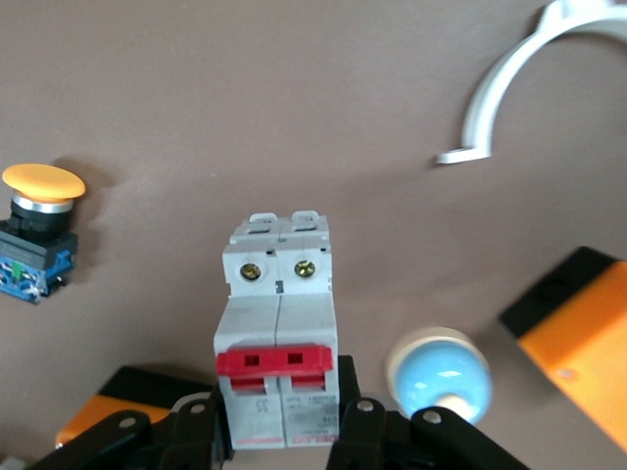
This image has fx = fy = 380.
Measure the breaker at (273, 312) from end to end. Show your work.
Actual size ≈ 8.7 cm
Opposite edges: (269, 214), (280, 447)
Apparent size = √((280 − 269)² + (447 − 214)²) = 233 px
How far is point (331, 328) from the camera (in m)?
0.111
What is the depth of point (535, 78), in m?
0.212
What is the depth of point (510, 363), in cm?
25.9
